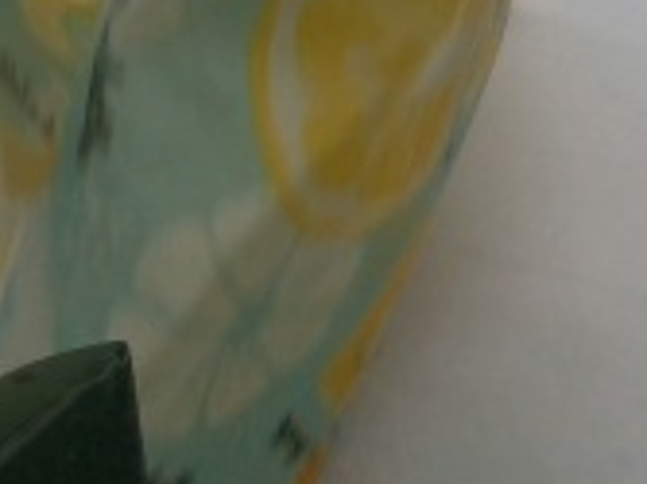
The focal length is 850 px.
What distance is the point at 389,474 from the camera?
7.86 inches

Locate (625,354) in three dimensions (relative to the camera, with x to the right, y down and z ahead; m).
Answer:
(0.078, 0.029, 0.207)

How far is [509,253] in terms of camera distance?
0.239 metres

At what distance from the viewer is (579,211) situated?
0.244 metres

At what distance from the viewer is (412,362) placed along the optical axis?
22.1 cm

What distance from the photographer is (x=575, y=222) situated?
9.50 inches

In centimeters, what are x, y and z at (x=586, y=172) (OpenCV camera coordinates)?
(8.2, -2.2, 25.4)

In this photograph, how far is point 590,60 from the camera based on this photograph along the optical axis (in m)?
0.292

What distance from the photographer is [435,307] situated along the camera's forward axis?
9.13 inches

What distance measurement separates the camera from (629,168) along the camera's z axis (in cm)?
25.2

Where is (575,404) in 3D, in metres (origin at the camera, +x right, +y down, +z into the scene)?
(0.063, 0.040, 0.201)

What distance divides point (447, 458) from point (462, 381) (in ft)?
0.076

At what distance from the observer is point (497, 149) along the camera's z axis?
0.273m
